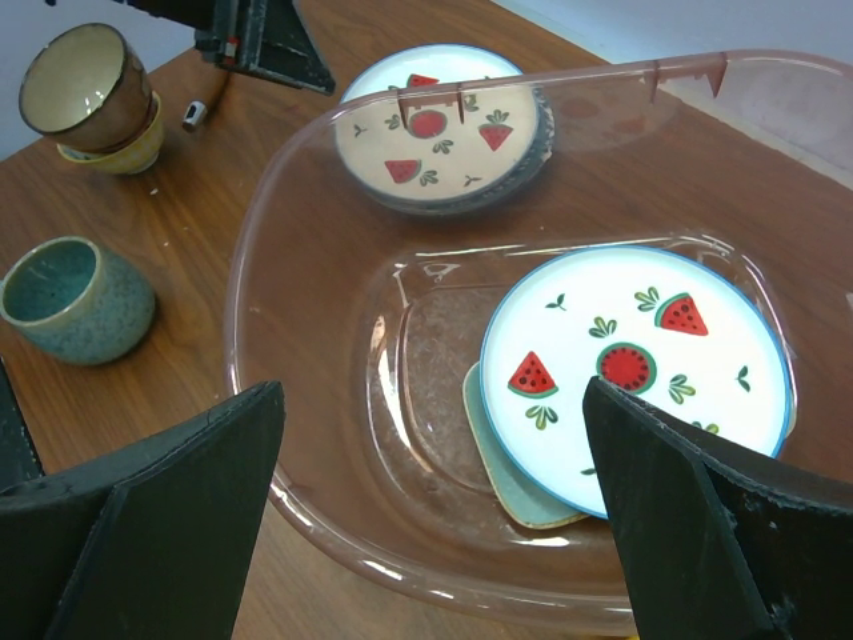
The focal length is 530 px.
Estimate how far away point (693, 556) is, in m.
0.09
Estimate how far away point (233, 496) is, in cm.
11.3
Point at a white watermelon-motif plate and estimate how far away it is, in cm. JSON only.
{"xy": [644, 319], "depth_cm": 39.0}
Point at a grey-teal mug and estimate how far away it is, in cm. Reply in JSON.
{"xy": [75, 326], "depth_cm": 43.0}
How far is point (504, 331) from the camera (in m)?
0.40
